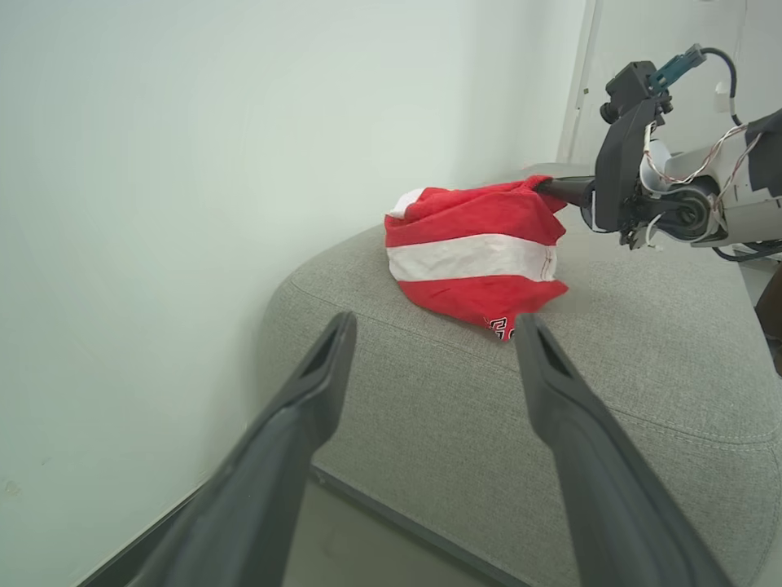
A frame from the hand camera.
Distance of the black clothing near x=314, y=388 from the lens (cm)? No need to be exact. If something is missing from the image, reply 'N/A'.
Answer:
N/A
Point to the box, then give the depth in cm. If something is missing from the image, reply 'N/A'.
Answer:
N/A
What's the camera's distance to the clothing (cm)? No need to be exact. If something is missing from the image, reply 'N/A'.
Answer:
It's 35 centimetres away.
